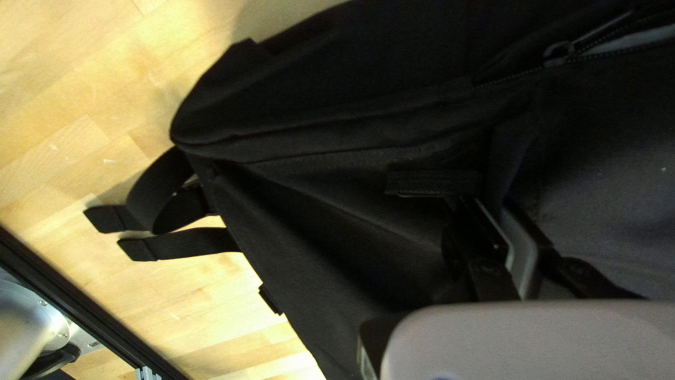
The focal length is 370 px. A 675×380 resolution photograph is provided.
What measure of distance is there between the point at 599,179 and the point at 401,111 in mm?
109

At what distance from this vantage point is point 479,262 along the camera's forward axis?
0.116m

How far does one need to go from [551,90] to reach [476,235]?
114 millimetres

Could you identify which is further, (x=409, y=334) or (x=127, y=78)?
(x=127, y=78)

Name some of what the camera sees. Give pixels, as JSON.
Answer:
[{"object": "black-toothed zipper", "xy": [558, 53]}]

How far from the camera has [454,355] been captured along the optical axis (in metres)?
0.070

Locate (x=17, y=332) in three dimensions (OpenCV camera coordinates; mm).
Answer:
(-333, 142, 385)

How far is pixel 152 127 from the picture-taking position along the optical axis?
0.302 meters

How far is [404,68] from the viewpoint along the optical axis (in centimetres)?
20.8

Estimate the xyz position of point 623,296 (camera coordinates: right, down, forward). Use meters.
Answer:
(0.080, 0.028, 0.102)

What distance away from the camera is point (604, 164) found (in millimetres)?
191

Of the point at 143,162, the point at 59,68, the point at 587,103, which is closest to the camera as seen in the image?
the point at 587,103

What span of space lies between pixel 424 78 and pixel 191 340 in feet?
1.353

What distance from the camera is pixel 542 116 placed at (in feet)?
0.643

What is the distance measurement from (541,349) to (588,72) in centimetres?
17.8

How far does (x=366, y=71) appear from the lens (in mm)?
212

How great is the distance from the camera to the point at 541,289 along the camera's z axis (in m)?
0.119
